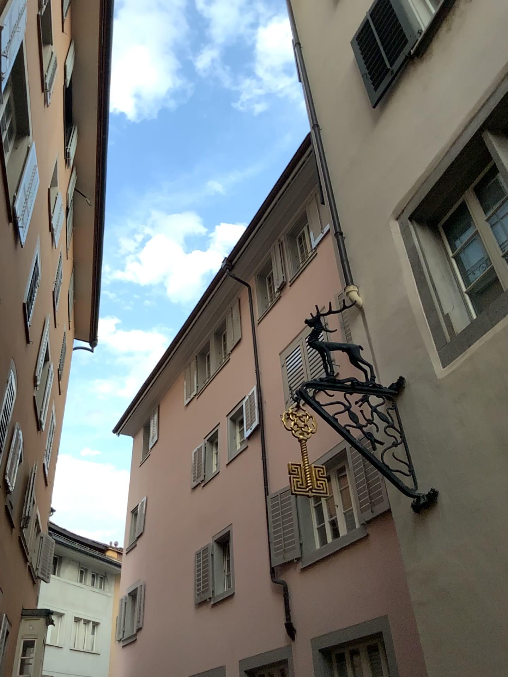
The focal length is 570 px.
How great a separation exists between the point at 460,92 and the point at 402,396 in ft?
7.53

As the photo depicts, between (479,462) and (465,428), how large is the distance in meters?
0.25

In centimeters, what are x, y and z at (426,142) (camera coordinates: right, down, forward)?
(137, -156, 456)

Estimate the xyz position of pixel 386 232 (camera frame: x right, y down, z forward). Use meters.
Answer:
(1.13, -0.90, 4.91)

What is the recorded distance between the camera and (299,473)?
12.3 ft

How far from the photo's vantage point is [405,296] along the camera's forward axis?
444 cm

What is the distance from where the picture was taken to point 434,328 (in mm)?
4105

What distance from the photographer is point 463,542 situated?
11.4 feet

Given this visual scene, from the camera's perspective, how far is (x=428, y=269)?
4.34 m

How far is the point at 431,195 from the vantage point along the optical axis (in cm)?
445

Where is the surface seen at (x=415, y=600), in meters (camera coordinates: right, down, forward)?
(1.09, 1.79, 3.85)

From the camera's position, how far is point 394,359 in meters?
4.54

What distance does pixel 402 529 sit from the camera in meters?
4.14

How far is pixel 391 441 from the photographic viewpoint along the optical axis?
4.34m
